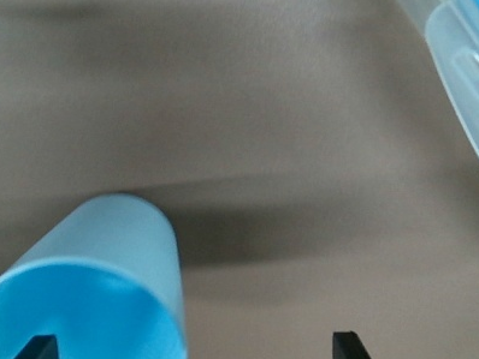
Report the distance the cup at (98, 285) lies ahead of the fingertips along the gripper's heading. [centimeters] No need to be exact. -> 8 centimeters
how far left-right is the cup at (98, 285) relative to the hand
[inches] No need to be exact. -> 2 inches to the left
